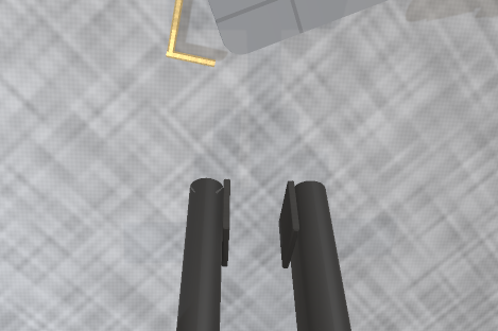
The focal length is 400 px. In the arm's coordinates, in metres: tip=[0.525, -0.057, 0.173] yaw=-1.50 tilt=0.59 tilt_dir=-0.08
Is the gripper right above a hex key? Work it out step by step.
Hex key: pixel (175, 24)
Where the gripper would land: (228, 143)
Offset right in the image ≈ -0.025 m
Offset up in the image ≈ 0.054 m
Image right, in the arm's axes = (cos(yaw), sin(yaw)) = (cos(-1.50), sin(-1.50)) = (0.071, -0.997)
Image up, in the arm's axes = (-sin(yaw), cos(yaw)) = (0.997, 0.071)
Move = offset right × image right + offset up × image up = -0.025 × (0.071, -0.997) + 0.054 × (0.997, 0.071) = (0.052, 0.029) m
New position = tip + move = (0.525, -0.057) + (0.052, 0.029) = (0.577, -0.028) m
Distance to move = √(0.052² + 0.029²) = 0.060 m
Lined up (within 0.02 m)? 0.060 ≥ 0.02, so no
